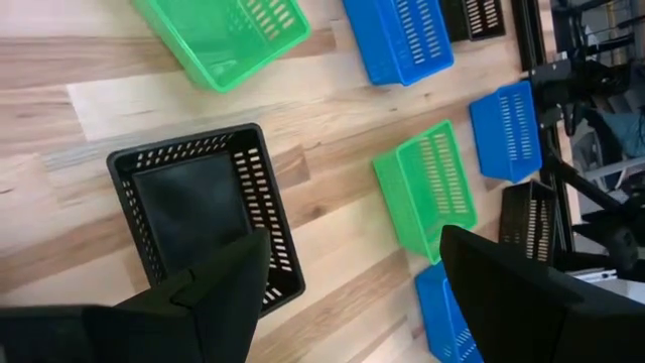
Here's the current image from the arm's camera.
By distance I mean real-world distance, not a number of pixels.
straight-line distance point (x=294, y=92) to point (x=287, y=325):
25 centimetres
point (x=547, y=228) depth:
69 centimetres
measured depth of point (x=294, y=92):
35 centimetres
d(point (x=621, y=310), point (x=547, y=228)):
76 centimetres
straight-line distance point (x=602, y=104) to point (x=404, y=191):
48 centimetres
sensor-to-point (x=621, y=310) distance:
5 centimetres
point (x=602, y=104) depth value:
58 centimetres
